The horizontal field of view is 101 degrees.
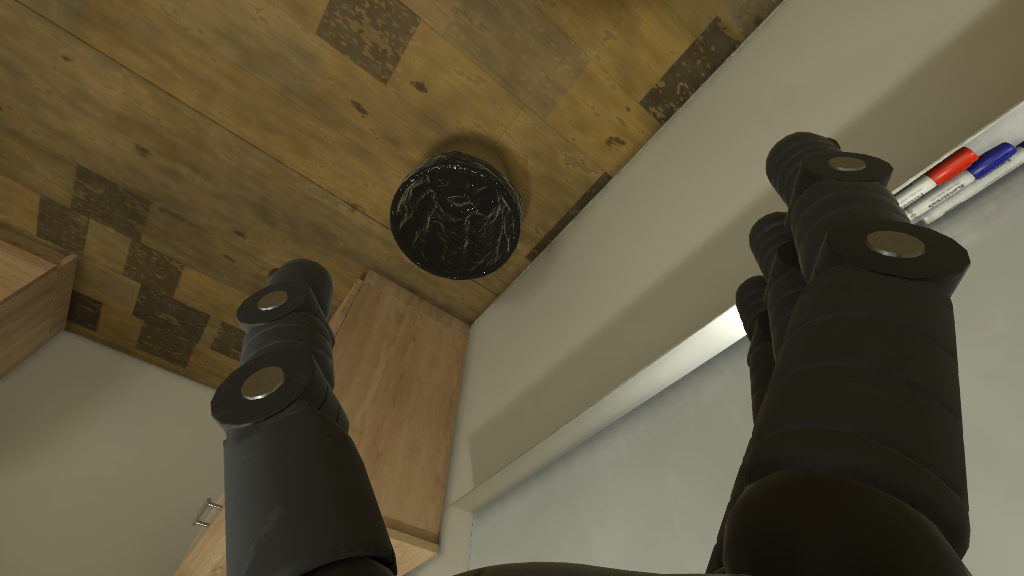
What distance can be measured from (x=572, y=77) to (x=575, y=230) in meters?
0.42

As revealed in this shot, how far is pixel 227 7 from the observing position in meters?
1.03

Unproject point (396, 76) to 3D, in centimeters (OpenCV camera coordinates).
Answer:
(-30.2, -55.3, 111.4)

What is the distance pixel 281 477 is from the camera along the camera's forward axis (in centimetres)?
7.0

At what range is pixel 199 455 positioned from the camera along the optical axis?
1694 millimetres

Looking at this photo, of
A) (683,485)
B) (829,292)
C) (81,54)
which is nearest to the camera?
(829,292)

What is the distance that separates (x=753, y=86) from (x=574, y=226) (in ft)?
1.88

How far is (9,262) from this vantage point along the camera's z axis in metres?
1.32

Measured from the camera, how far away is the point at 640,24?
1.03 meters

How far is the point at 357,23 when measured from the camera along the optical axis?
104.5 cm

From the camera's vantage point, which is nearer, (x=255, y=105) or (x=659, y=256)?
(x=659, y=256)

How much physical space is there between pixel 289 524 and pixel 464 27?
1.19 m

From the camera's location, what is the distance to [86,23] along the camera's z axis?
1.06 metres

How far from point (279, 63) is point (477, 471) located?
1.15 metres

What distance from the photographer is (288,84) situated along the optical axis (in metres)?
1.13

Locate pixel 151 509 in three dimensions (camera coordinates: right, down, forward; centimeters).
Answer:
(-127.3, 78.2, 150.4)

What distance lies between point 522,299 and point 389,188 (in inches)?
21.04

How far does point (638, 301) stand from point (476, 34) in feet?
2.50

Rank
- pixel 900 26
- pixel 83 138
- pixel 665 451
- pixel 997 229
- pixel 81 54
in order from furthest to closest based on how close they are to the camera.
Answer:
pixel 83 138, pixel 81 54, pixel 900 26, pixel 665 451, pixel 997 229

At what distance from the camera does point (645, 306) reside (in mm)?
840

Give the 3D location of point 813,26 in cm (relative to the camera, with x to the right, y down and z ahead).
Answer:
(60.9, -52.8, 86.1)

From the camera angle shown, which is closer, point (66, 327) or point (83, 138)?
point (83, 138)

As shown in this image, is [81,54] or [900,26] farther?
[81,54]
